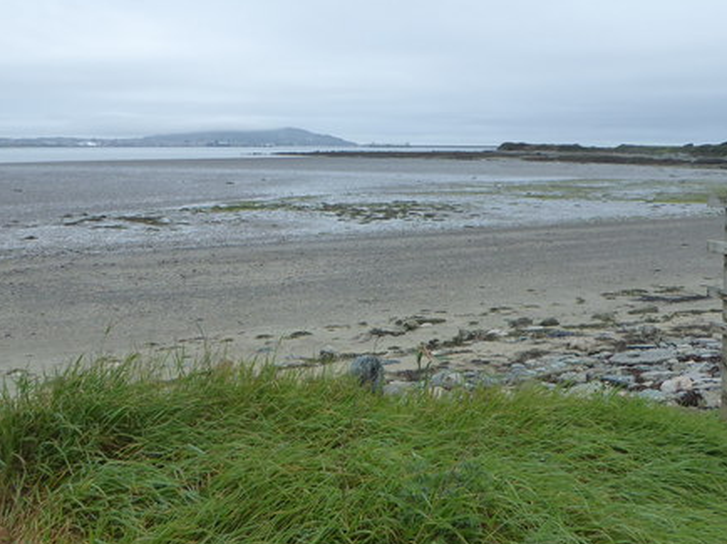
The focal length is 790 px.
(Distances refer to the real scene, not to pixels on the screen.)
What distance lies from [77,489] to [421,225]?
23.2 metres

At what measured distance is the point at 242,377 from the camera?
4.74m

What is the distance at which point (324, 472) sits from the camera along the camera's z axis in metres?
3.54

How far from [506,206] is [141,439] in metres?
31.0

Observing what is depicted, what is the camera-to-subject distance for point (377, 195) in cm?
4182

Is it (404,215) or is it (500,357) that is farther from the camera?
(404,215)

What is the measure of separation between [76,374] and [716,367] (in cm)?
755

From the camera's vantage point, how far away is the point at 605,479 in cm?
407

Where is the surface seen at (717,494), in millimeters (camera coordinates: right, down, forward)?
(1849, 1162, 4164)

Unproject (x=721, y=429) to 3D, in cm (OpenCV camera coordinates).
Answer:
(237, 104, 528)

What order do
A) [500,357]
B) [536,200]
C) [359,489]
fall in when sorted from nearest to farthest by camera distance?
[359,489] → [500,357] → [536,200]

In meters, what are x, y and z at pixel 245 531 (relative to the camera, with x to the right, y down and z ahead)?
(-0.48, 1.05, 3.22)

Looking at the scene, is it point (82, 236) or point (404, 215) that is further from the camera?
point (404, 215)

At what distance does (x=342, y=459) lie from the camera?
12.3ft

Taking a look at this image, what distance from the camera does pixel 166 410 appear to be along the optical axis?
4268mm

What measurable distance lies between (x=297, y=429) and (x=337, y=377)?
3.06 feet

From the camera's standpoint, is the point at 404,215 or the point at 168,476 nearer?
the point at 168,476

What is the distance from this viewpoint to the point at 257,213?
30972mm

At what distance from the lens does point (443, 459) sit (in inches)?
150

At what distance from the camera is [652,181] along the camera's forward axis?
53.8m

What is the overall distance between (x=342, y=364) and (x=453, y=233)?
49.2ft

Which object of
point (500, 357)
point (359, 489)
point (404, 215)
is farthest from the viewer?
point (404, 215)

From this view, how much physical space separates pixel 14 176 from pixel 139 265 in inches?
1898
